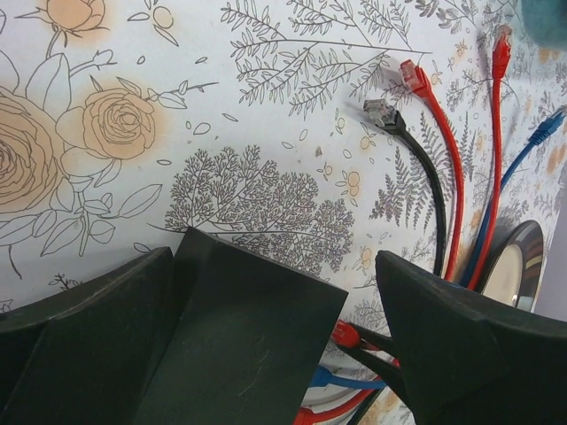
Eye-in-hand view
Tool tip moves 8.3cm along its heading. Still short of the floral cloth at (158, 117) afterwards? nope
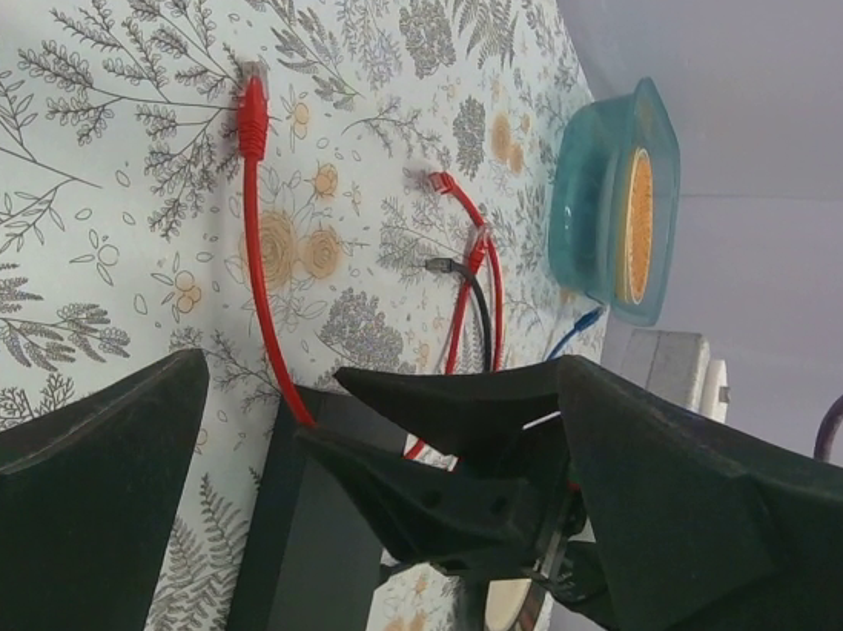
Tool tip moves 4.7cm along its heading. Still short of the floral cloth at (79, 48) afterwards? yep
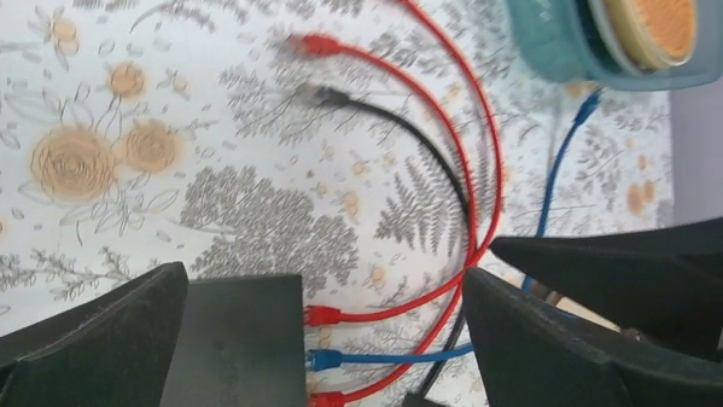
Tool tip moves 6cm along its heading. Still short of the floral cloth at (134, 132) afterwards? yep
